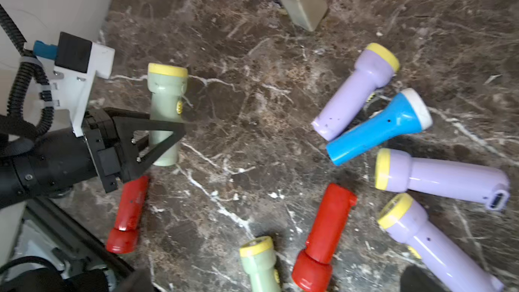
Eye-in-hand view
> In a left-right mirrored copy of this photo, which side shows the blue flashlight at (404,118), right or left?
left
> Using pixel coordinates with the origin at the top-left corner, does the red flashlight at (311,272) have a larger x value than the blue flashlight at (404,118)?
no
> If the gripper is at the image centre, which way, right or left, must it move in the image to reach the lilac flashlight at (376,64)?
right
